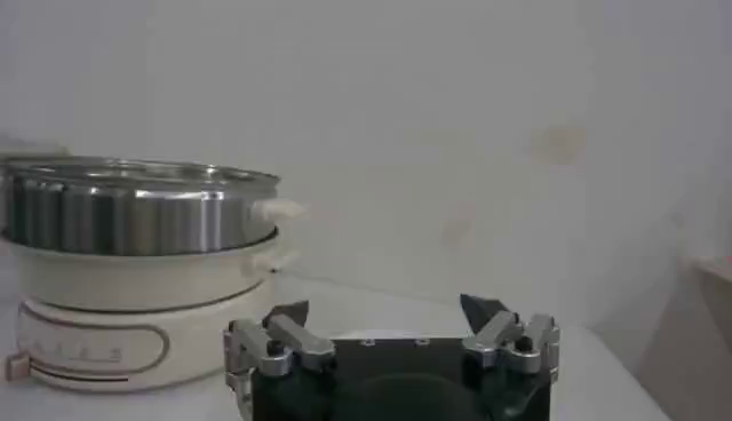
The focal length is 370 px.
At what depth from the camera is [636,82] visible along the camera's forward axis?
60.1cm

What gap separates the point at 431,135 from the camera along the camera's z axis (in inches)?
27.20

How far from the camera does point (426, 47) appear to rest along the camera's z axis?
669mm

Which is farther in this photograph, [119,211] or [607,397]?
[607,397]

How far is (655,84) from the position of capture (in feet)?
1.950

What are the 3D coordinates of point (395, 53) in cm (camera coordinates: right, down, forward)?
(4.9, -29.7, 68.2)

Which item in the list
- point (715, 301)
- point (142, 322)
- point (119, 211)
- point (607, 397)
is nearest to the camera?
point (119, 211)

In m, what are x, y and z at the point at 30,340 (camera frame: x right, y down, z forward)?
(-0.348, 0.128, 0.380)

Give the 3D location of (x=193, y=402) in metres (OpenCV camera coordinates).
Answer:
(-0.178, 0.190, 0.377)

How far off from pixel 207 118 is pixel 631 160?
0.804m

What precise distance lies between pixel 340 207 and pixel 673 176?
580 millimetres

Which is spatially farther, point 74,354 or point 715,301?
point 715,301

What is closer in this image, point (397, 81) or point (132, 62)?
point (397, 81)

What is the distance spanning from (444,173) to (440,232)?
11.3 centimetres

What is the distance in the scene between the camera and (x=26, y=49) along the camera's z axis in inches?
33.36

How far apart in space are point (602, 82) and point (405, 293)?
1.668ft

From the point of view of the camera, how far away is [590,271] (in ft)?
2.173

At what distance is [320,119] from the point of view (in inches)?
28.74

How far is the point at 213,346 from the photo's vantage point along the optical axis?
0.413 metres

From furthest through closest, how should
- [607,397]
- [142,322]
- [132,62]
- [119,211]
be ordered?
[132,62]
[607,397]
[142,322]
[119,211]

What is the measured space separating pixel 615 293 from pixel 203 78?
0.897 meters

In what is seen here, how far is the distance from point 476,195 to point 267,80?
0.466m

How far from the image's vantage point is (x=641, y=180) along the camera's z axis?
62.0cm
